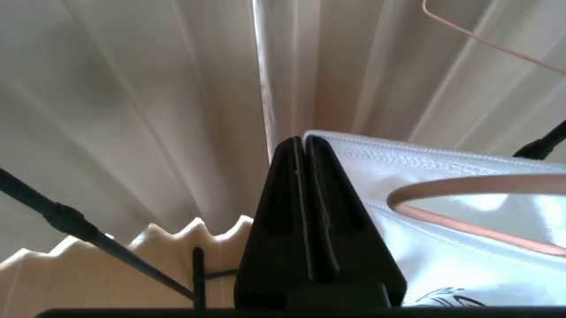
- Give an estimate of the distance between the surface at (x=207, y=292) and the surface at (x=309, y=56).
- 0.948 m.
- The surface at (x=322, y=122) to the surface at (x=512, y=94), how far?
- 0.522 m.
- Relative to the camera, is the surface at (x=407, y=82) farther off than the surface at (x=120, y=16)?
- Yes.
